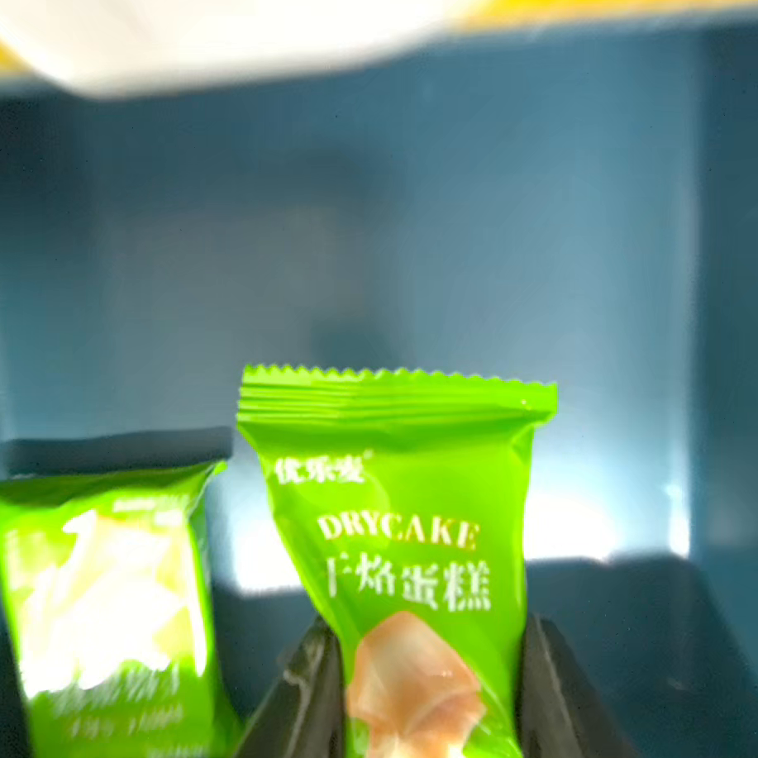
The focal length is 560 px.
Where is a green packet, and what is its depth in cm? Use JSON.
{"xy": [101, 545], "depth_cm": 13.3}
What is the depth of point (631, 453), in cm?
15.8
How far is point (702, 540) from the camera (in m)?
0.16
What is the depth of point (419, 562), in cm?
8.4
